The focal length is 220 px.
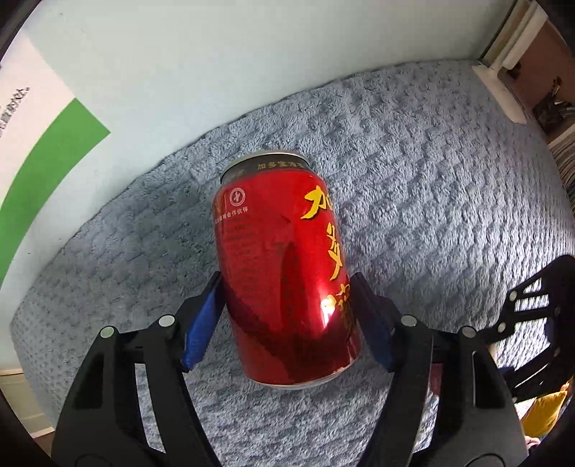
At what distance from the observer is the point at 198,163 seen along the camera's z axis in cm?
16.3

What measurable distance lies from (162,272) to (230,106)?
6.12 inches

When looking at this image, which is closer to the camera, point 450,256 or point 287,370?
point 287,370

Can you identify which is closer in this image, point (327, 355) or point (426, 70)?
point (327, 355)

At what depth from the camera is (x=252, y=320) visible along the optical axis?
0.265 ft

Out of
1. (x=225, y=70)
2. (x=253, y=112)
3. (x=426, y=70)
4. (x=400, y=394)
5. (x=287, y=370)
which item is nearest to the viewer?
(x=400, y=394)

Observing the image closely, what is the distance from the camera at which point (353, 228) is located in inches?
5.96

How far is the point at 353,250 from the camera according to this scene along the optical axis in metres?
0.15

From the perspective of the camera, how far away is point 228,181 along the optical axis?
0.317ft

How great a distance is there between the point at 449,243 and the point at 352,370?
12.6 cm

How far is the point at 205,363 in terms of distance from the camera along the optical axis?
12.7 cm

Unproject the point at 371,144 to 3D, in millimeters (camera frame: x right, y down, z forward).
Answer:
(70, -68, 168)

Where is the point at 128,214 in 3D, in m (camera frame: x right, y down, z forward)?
(-0.136, -0.009, 0.153)

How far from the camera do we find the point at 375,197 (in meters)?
0.16

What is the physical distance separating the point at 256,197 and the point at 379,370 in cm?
14.7

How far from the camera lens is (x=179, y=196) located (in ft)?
0.51

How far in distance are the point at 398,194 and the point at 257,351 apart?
0.482 feet

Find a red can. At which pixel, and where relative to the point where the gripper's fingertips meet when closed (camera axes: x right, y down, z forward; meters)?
[283, 266], offset (-0.001, -0.019, -0.048)
